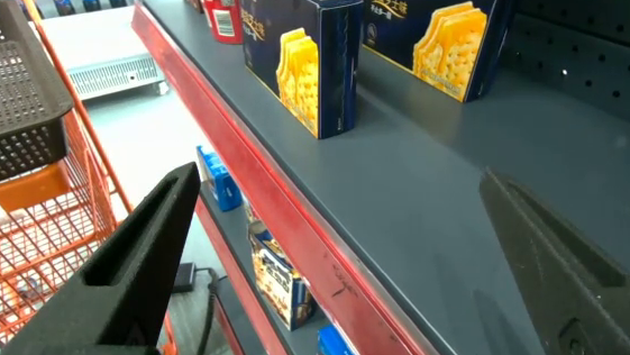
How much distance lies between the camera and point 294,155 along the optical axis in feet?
0.927

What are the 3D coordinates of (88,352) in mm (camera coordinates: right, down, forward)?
(-38, 29, 61)

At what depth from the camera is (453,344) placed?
17.1 centimetres

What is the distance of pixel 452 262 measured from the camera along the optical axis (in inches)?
8.03

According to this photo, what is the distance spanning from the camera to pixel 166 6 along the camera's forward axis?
51.5 centimetres

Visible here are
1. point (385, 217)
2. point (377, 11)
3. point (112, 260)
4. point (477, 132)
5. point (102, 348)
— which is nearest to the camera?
point (102, 348)

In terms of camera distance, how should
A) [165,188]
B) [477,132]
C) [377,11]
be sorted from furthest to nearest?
1. [377,11]
2. [477,132]
3. [165,188]

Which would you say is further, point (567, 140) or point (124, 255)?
point (567, 140)

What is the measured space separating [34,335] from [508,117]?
1.102 ft

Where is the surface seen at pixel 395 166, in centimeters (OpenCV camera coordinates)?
(5.9, -0.8, 26.8)

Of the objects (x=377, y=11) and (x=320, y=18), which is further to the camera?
(x=377, y=11)

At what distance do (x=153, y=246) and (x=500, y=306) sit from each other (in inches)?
6.69

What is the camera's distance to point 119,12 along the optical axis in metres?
1.647

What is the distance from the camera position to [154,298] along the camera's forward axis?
0.085m

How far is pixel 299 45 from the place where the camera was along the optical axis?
0.268 meters

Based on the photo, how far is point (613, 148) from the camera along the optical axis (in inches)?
10.83

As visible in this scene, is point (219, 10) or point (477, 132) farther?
point (219, 10)

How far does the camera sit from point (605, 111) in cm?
31.2

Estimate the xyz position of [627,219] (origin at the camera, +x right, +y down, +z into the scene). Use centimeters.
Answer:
(19.1, 2.6, 22.2)

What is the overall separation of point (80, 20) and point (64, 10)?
0.206ft

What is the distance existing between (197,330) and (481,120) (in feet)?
3.088

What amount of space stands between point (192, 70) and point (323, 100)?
17.2 centimetres

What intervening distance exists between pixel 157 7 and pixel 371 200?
1.449ft
